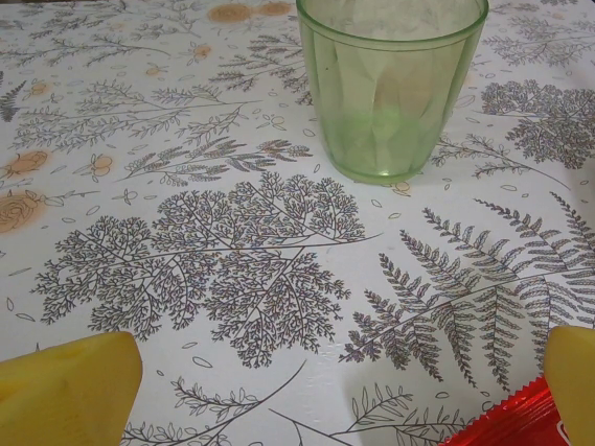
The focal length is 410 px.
To crop the red wrapper out of the photo while keeping the green tumbler, which edge should you trim from: bottom or top?
[a] bottom [b] top
[a]
Someone faces the lens and wants the red wrapper. Starting from the green tumbler, which way should they reach, their left or right?
[a] right [b] left
[b]
Rotate the picture 90 degrees clockwise. Does the green tumbler end up below or above the red wrapper?
[a] above [b] below
[a]
